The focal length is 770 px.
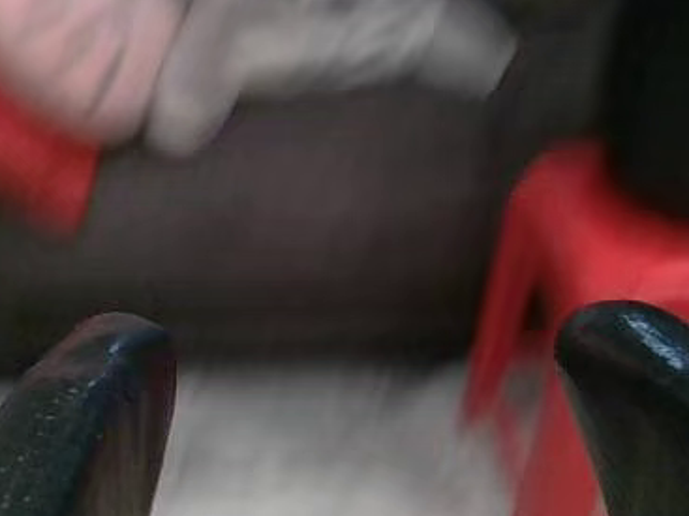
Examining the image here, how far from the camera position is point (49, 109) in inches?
35.65

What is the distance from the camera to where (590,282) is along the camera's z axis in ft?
2.586

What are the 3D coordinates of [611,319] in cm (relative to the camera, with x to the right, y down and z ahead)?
(3.3, 0.8, 9.7)

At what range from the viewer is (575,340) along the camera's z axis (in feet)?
0.332

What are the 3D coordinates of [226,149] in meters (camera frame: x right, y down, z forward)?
(-0.153, -0.141, 1.006)

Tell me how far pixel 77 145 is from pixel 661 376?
0.971m

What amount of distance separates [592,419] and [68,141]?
95.0 cm

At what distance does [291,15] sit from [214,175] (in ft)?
0.771

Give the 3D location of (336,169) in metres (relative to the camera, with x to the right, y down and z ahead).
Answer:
(-0.009, -0.113, 1.002)

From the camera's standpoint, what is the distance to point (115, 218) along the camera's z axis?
39.23 inches

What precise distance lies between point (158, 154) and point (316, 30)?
10.54 inches

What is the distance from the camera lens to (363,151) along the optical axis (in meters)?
1.012

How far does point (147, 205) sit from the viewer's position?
0.993 m

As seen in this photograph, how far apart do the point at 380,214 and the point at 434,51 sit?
29.0 centimetres

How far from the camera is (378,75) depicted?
44.10 inches

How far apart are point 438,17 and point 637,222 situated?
472mm

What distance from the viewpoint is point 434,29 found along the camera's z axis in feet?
3.727

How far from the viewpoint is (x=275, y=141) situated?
1015mm
